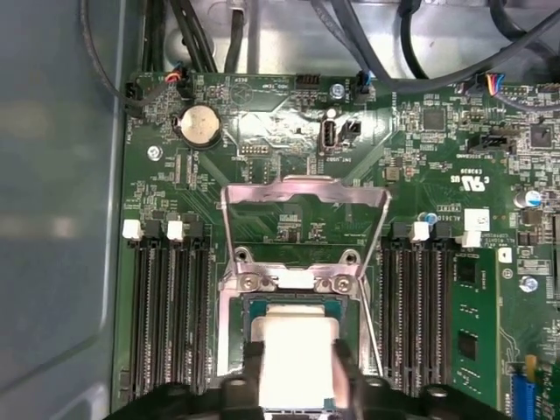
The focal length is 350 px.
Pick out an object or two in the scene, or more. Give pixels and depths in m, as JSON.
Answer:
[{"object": "cpu cover", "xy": [306, 185], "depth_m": 0.179}, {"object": "coin battery", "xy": [199, 125], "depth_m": 0.175}, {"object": "green memory module", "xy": [477, 306], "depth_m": 0.154}]

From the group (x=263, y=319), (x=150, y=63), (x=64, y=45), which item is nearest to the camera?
(x=64, y=45)

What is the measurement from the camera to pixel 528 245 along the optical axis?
178mm

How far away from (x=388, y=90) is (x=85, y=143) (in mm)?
150

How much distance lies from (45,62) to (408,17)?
0.592ft

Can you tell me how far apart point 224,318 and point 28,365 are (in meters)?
0.081

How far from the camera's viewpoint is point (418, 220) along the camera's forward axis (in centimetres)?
17.9

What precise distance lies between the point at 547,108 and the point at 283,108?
13.1 cm

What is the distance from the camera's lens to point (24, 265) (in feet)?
0.371

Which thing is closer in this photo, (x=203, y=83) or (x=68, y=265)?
(x=68, y=265)

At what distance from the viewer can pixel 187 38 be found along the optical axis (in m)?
0.194

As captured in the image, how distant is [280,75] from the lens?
0.603 feet

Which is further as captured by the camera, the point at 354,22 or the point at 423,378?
the point at 423,378

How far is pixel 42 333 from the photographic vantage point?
0.402 feet

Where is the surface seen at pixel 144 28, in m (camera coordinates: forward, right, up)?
(0.198, -0.077, 0.107)

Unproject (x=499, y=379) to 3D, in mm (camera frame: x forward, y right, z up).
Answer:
(143, 92, -69)

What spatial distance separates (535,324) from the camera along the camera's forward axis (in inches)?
6.93

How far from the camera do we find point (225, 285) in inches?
6.81
